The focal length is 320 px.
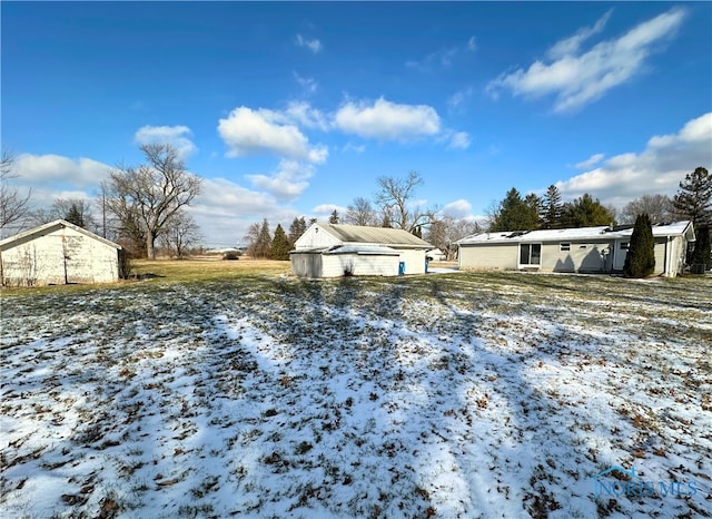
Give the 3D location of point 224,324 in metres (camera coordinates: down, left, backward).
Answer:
(1.46, 2.96, -7.17)

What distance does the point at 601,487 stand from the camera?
2.66m

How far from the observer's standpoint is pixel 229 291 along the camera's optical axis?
11844mm

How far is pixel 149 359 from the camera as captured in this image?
16.9 ft

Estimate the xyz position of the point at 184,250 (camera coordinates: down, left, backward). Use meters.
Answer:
(-1.60, 29.06, -54.03)

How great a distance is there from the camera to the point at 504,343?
19.5 ft

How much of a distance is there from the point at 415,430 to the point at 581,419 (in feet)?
6.18

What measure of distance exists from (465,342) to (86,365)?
6239 millimetres

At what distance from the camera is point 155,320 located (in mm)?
7461

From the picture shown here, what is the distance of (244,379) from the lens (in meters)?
4.51

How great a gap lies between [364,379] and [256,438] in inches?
67.5

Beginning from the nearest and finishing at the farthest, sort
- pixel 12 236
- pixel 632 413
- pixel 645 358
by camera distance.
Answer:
pixel 632 413 → pixel 645 358 → pixel 12 236

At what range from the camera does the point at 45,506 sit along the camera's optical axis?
7.83ft

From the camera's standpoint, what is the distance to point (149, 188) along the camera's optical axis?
39656mm

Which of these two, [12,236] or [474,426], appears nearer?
[474,426]

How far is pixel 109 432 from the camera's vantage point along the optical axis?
329cm

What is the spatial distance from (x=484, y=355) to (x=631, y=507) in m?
2.93

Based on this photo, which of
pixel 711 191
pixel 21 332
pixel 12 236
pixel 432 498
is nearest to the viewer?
pixel 432 498

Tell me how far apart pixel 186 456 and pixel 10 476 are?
4.41 feet

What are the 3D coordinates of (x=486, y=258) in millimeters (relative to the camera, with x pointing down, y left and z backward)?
(-43, -10080, -24641)

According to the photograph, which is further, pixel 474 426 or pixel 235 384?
pixel 235 384

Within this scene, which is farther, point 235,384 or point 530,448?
point 235,384

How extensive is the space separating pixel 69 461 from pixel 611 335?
331 inches
